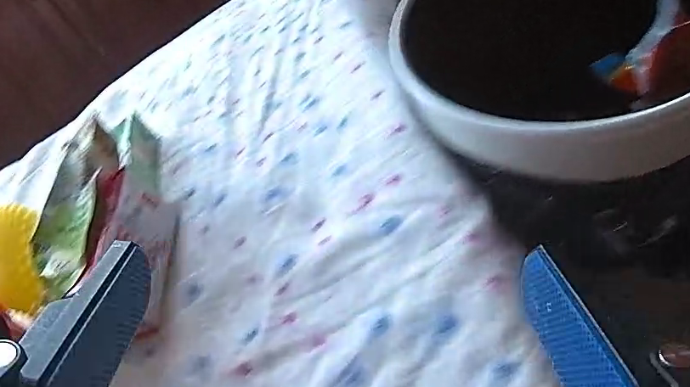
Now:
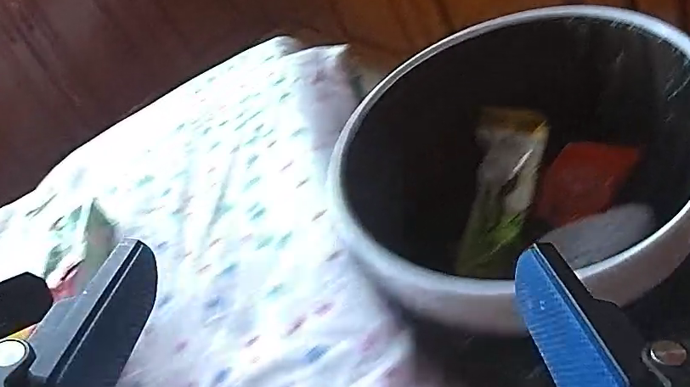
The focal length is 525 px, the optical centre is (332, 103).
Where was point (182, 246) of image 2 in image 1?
[233, 145]
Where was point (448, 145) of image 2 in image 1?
[499, 27]
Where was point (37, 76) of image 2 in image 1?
[60, 30]
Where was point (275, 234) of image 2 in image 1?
[333, 119]
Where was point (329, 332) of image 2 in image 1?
[402, 202]
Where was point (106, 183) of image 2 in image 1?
[147, 100]
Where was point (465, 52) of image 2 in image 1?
out of view
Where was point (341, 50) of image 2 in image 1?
out of view
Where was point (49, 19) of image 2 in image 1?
out of view
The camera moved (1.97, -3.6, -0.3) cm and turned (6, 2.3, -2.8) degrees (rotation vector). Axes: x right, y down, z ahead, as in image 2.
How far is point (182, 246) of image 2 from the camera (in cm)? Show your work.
Match in image 1: (233, 145)
Lens distortion: too large to triangulate
Depth ≈ 32.1 cm
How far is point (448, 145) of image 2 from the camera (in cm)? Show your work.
Match in image 1: (499, 27)
Lens distortion: too large to triangulate
Depth ≈ 32.3 cm
